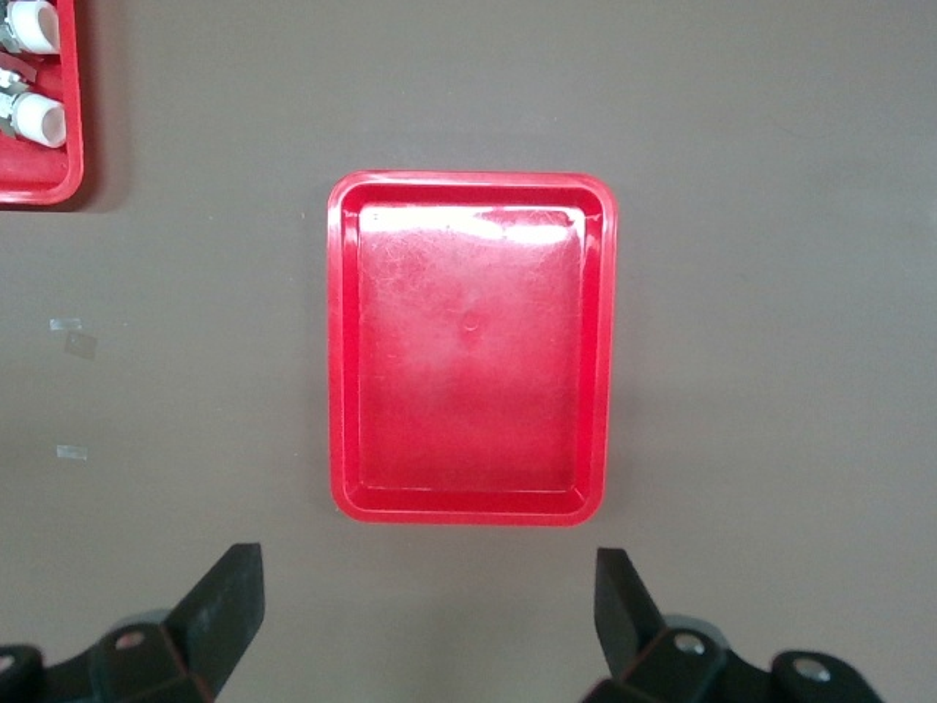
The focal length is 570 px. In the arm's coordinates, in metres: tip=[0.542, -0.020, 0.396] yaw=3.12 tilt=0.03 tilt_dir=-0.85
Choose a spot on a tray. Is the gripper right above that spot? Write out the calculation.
Tray: at (473, 279)
Spot straight below the gripper: (465, 376)
Offset right in the picture ≈ 0.009 m
Offset up in the picture ≈ 0.094 m
Picture right, in the arm's axes = (cos(yaw), sin(yaw)) = (cos(3.12), sin(3.12)) = (-1.000, 0.022)
Picture up, in the arm's axes = (-sin(yaw), cos(yaw)) = (-0.022, -1.000)
Move = offset right × picture right + offset up × picture up = 0.009 × (-1.000, 0.022) + 0.094 × (-0.022, -1.000) = (-0.011, -0.094) m
New position = tip + move = (0.542, -0.020) + (-0.011, -0.094) = (0.531, -0.114) m
Distance to move = √((-0.011)² + (-0.094)²) = 0.095 m
Lined up (within 0.02 m)? 0.095 ≥ 0.02, so no
